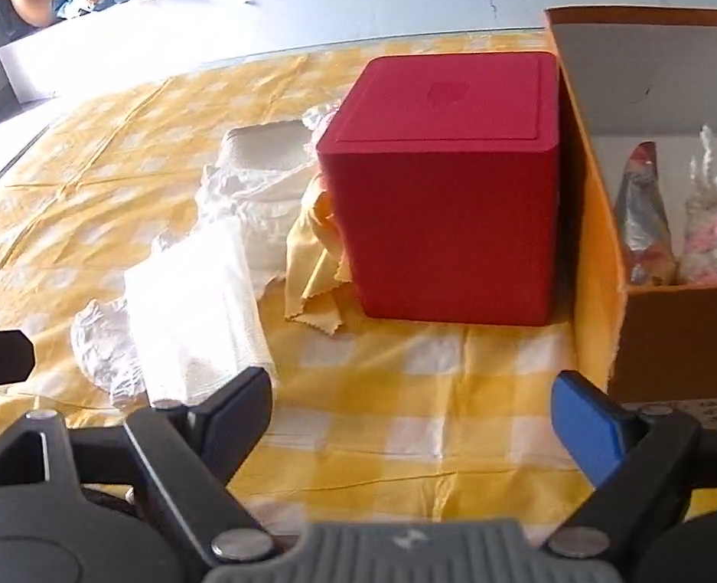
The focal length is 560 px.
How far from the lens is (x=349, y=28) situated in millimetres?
1743

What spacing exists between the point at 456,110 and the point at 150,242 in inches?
11.73

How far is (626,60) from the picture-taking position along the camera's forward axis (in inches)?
14.53

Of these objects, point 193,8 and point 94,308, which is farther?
point 193,8

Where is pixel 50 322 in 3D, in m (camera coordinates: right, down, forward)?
(-0.252, 0.029, 0.421)

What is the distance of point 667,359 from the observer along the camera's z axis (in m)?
0.20

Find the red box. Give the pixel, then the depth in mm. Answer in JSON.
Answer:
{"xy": [453, 194], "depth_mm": 270}

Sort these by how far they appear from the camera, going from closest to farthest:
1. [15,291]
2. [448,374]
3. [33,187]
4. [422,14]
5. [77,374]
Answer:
[448,374] < [77,374] < [15,291] < [33,187] < [422,14]

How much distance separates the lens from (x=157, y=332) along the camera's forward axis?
363mm

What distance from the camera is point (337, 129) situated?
11.61 inches

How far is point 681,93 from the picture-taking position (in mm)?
378

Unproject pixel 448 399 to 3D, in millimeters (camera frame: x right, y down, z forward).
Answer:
(48, 59, 305)

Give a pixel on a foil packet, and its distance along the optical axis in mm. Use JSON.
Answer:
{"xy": [648, 209], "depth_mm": 255}

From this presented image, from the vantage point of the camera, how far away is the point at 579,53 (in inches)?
14.73

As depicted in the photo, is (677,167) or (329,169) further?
(677,167)

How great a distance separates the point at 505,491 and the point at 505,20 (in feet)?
5.58

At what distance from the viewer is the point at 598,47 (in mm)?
368

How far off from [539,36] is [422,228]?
46.2 cm

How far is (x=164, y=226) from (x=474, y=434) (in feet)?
1.07
